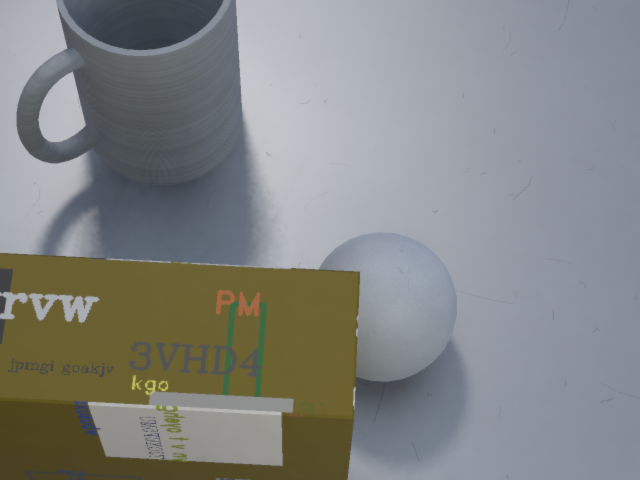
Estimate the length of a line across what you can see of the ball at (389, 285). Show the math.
Physical size ≈ 6.4 cm
Opposite edges: (371, 233), (419, 371)
Size in pixels = sqrt((419 - 371)^2 + (371 - 233)^2) = 146 px
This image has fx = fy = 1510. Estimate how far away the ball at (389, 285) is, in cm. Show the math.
Depth = focal length * physical size / size in pixels = 1510 * 6.4 / 146 = 66.2 cm
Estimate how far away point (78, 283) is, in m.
0.49
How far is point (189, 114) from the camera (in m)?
0.69
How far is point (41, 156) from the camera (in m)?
0.69
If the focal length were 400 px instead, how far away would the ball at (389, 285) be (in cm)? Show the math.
Depth = focal length * physical size / size in pixels = 400 * 6.4 / 146 = 17.5 cm
